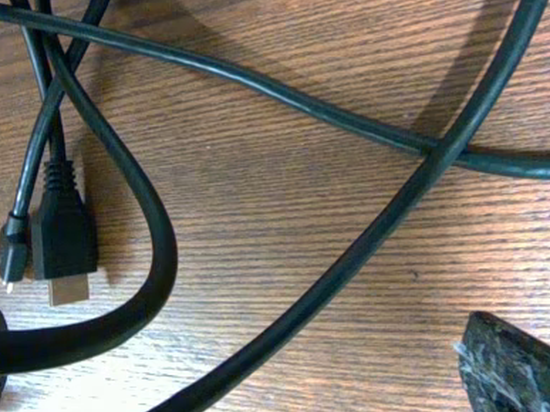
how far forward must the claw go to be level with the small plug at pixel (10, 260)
0.076 m

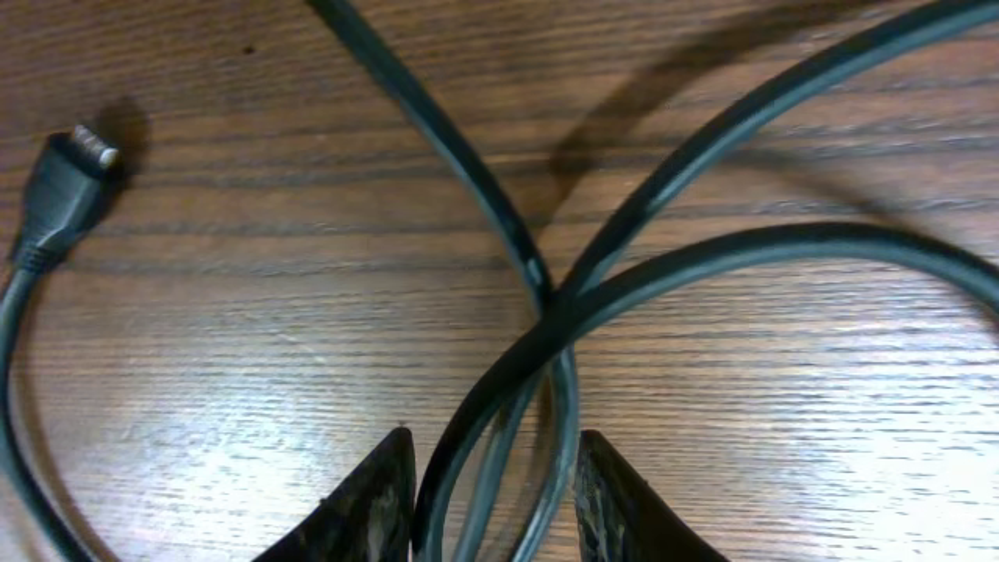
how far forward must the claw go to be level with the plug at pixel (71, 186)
0.045 m

